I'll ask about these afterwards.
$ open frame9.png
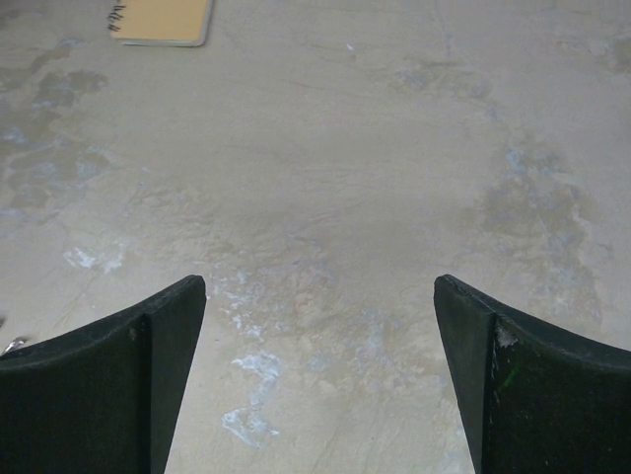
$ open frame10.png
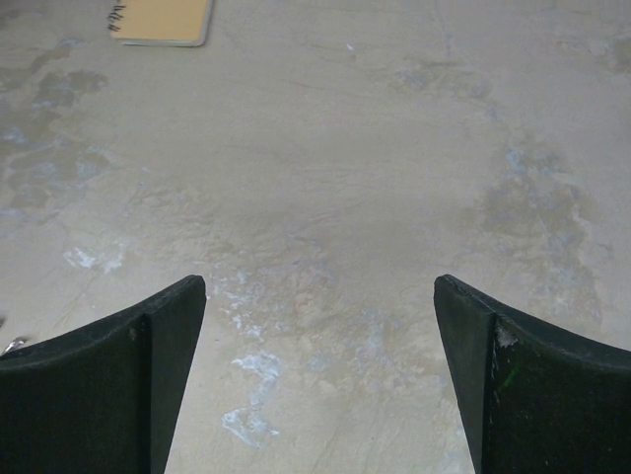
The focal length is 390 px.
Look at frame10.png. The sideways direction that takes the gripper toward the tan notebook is left.
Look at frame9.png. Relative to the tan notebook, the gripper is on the right.
